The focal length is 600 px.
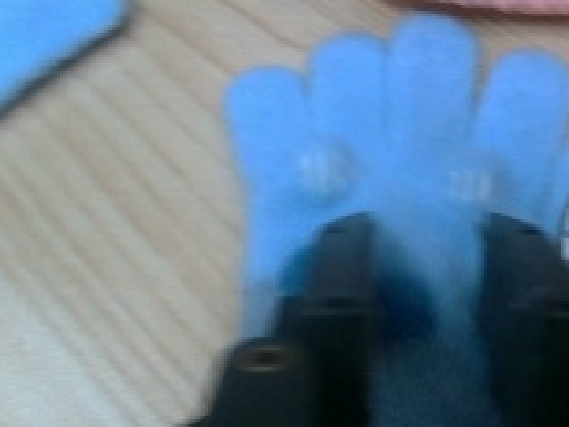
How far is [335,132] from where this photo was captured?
0.111 meters

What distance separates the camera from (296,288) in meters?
0.098

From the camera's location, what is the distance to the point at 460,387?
8.3 centimetres

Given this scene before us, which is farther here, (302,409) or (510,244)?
(510,244)

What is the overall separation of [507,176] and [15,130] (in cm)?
11.6

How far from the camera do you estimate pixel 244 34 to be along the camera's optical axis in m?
0.153

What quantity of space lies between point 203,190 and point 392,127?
0.151 ft

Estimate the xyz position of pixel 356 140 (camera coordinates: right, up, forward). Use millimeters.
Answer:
(14, 13, 109)

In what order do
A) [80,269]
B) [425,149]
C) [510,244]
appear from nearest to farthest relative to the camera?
[510,244], [425,149], [80,269]

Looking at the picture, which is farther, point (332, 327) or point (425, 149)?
point (425, 149)

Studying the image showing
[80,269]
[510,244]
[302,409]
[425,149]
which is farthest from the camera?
[80,269]

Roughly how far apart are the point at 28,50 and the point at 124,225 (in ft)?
0.172

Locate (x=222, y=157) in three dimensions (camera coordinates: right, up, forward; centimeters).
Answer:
(-1.3, 1.2, 13.7)

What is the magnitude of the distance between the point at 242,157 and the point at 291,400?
2.80 inches

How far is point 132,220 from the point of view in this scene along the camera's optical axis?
13.4cm

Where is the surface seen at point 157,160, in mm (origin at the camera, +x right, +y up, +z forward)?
(-28, 12, 140)

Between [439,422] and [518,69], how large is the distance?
0.072 m

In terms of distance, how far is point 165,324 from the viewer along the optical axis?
121mm

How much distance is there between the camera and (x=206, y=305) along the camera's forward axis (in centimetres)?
12.1

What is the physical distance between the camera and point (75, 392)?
0.389ft

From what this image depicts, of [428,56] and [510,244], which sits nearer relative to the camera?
[510,244]

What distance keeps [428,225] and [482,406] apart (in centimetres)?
3.0

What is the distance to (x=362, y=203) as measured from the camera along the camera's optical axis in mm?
100
